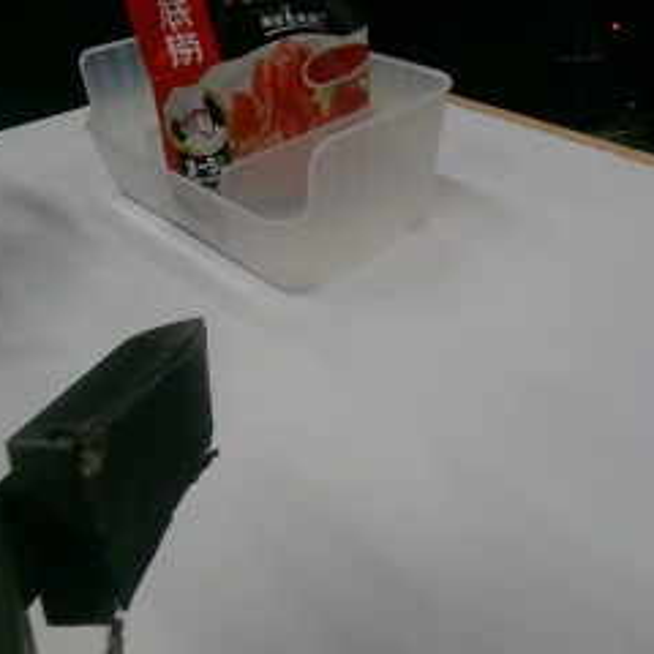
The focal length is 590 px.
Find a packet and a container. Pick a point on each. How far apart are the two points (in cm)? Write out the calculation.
Packet: pixel (254, 61), depth: about 35.2 cm
Container: pixel (331, 194), depth: about 30.6 cm
Difference in the image plane: about 10.3 cm
Depth difference = 35.2 - 30.6 = 4.6 cm
Total distance = sqrt(difference in the image plane^2 + depth difference^2) = sqrt(10.3^2 + 4.6^2) = 11.3 cm
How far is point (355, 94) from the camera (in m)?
0.392
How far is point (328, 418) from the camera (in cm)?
27.3
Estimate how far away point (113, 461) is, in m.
0.066
